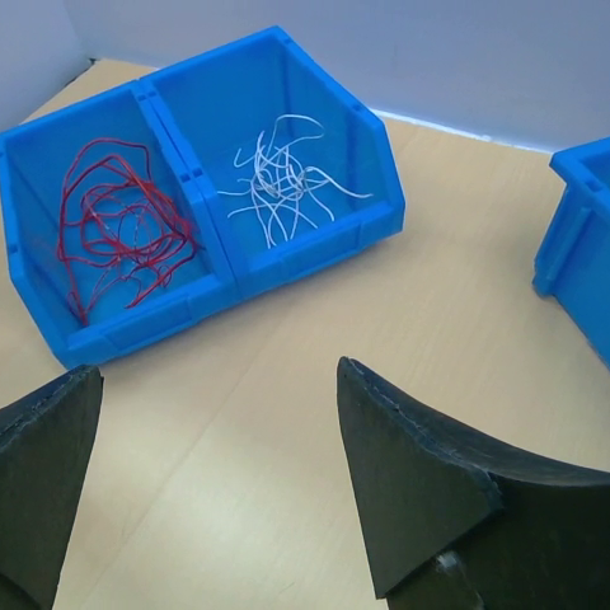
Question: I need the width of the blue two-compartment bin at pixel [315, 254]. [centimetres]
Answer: 30 centimetres.

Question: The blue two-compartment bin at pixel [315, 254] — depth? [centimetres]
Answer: 41 centimetres.

